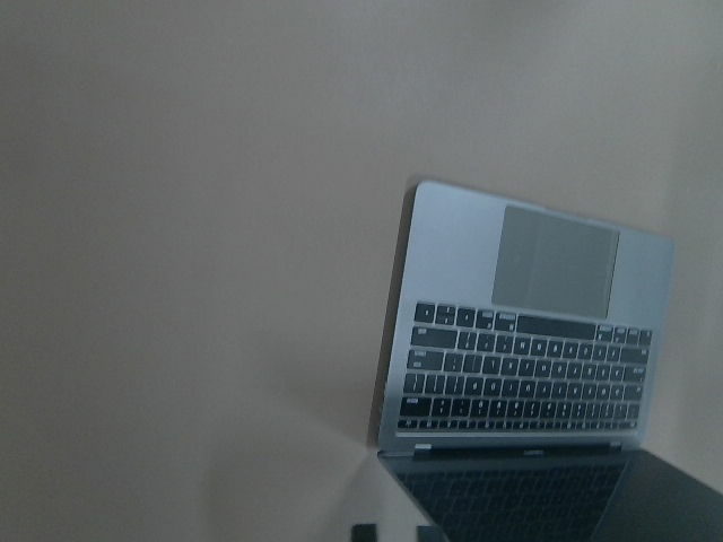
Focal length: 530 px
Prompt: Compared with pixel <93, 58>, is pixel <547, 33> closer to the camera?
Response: no

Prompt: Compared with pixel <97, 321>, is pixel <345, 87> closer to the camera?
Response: no

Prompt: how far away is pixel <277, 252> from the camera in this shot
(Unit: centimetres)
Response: 35.9 centimetres

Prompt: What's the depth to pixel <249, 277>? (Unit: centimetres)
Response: 35.3 centimetres

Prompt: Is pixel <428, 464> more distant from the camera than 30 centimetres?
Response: yes

